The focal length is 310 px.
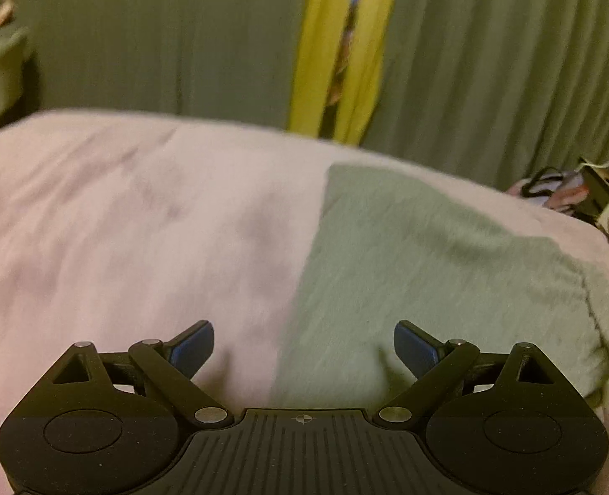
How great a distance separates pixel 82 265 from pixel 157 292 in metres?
0.08

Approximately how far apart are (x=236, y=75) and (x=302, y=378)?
1.07 meters

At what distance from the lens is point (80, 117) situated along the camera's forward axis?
0.42m

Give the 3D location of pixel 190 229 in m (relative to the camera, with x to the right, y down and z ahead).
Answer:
(-0.105, -0.017, 0.278)

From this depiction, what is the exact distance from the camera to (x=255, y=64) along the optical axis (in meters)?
0.94

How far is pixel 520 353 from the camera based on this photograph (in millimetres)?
76

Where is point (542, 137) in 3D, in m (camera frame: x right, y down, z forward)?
(1.023, -0.476, 1.006)

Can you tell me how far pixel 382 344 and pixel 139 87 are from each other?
1213mm

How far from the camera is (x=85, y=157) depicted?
329 millimetres

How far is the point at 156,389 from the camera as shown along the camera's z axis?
70 mm

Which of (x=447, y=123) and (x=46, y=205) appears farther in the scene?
(x=447, y=123)

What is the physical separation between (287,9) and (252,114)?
1.337ft

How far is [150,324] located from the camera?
0.680 feet

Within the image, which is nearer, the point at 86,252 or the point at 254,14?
the point at 86,252

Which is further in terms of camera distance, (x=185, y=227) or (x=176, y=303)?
(x=185, y=227)

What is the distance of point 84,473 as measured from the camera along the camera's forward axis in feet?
0.12

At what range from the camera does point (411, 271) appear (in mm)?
238
